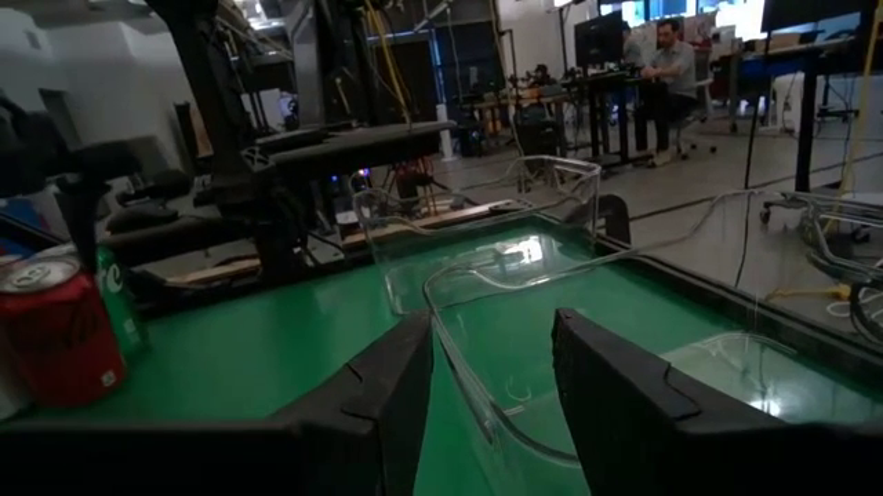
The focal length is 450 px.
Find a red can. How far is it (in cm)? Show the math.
Location: (53, 314)
Edge pixels: (31, 260), (84, 404)
Size in pixels = sqrt((84 - 31)**2 + (404 - 260)**2) = 153 px
True size ~ 13.4 cm
Depth = focal length * true size / size in pixels = 450 * 13.4 / 153 = 39.4 cm
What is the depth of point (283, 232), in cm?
58.3
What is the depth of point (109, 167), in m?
0.360
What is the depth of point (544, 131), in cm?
401.3
